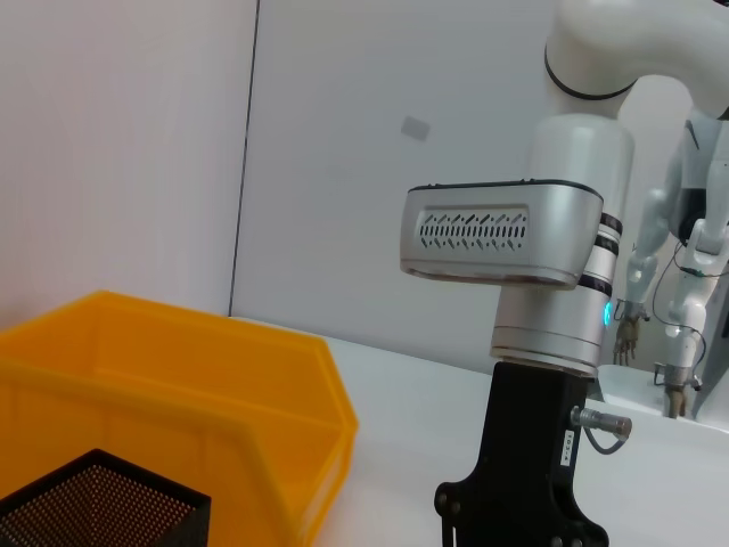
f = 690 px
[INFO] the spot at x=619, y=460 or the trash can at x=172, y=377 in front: trash can at x=172, y=377
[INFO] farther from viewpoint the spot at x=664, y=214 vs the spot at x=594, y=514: spot at x=664, y=214
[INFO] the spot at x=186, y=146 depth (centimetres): 69.6
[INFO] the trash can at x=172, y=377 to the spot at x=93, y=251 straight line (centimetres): 14.5
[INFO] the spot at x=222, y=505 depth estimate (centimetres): 39.2
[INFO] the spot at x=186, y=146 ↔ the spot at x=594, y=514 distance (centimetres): 49.8
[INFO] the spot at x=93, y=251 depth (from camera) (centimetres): 58.9
